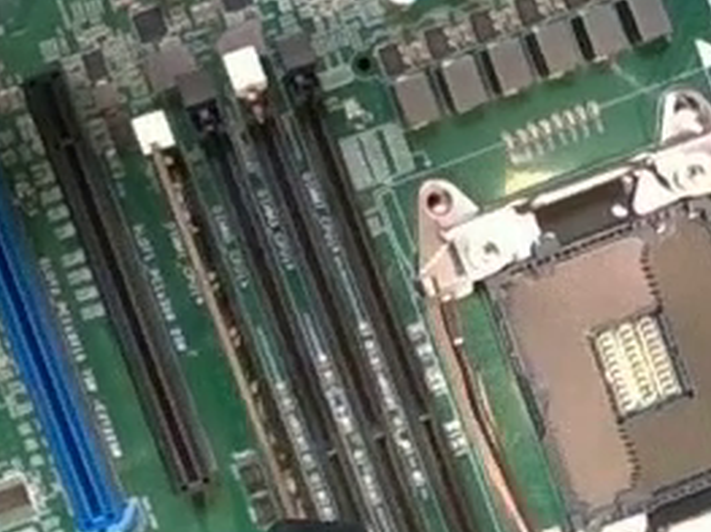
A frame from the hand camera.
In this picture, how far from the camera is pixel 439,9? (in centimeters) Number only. 22.5
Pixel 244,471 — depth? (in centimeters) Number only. 23.0
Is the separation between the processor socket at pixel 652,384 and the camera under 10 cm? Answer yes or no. No
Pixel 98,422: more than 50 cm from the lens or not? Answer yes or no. No
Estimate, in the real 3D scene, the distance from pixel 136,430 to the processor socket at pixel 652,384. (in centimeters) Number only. 11.1
